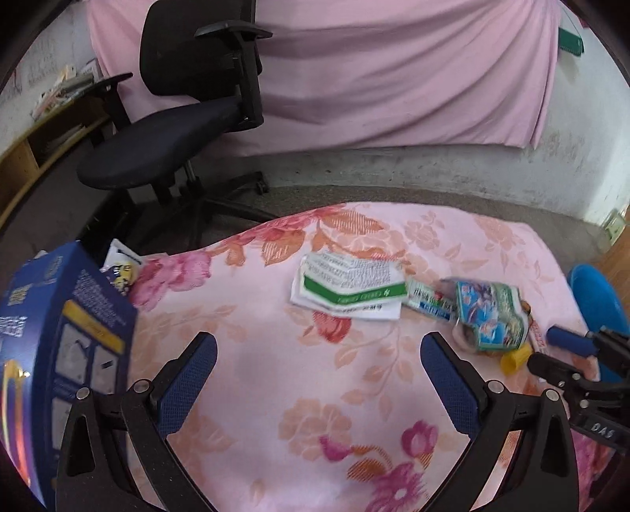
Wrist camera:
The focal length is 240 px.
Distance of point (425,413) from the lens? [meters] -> Roughly 0.102 meters.
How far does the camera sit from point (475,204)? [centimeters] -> Roughly 99.5 centimeters.
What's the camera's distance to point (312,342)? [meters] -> Roughly 0.133 meters.
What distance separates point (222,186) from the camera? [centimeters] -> Roughly 86.8 centimeters.
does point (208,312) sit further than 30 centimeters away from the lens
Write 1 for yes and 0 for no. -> 0
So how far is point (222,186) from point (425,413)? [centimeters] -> Roughly 96.1 centimeters.
